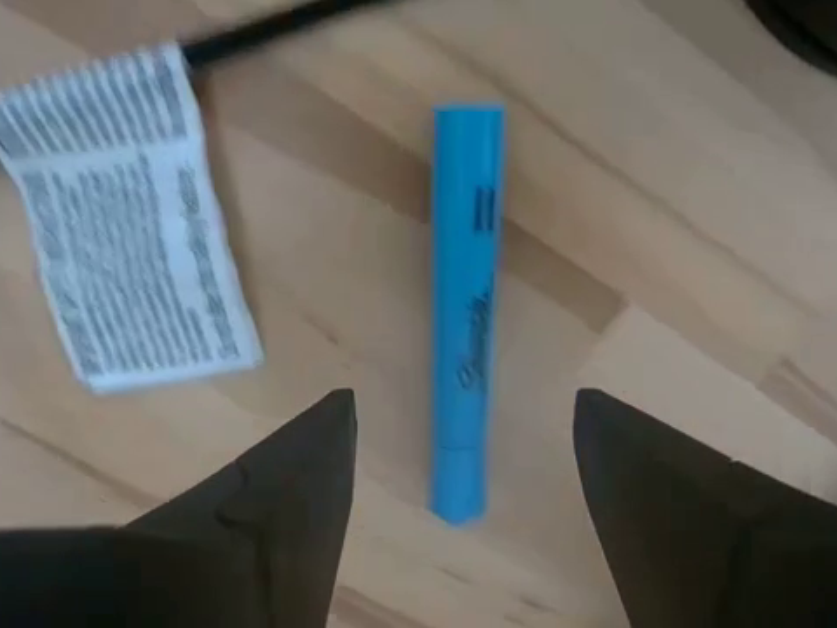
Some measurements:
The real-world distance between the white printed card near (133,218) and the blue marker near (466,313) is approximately 93 millimetres.
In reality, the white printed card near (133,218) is 52 millimetres wide.
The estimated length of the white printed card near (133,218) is 87 millimetres.
